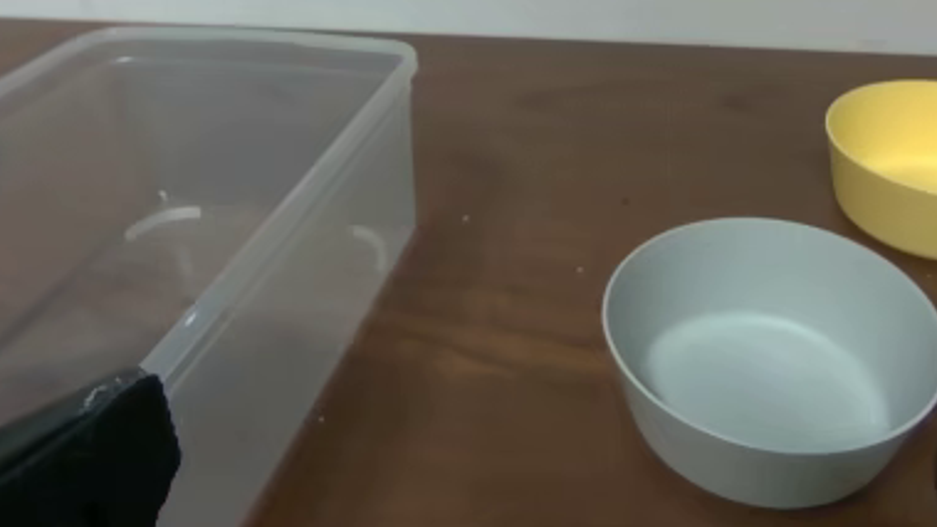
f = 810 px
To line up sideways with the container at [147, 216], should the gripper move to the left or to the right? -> Left
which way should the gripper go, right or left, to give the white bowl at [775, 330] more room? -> Left
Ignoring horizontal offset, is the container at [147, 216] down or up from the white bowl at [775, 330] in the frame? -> Up
